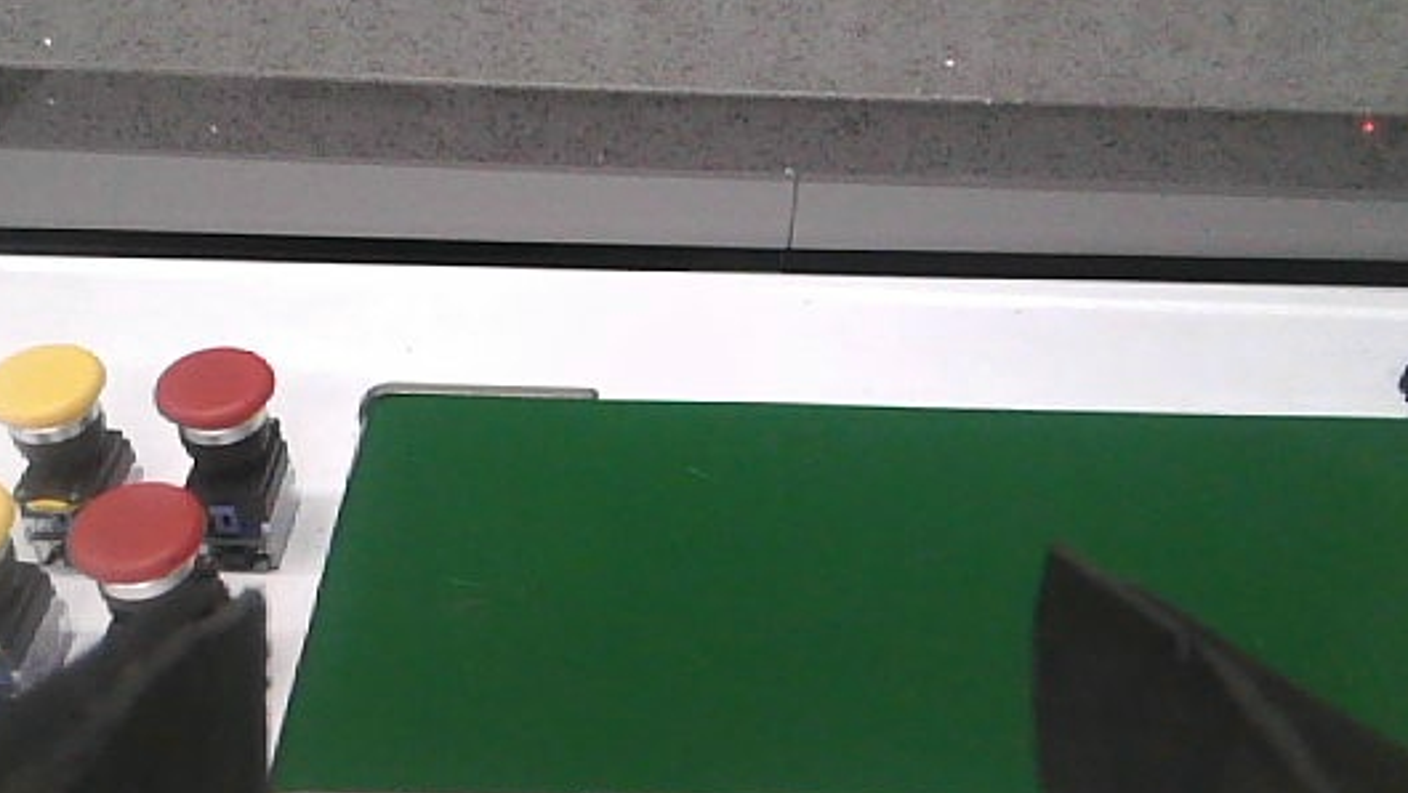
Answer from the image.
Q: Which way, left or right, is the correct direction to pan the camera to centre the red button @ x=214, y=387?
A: left
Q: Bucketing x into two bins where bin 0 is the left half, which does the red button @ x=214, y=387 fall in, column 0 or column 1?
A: column 0
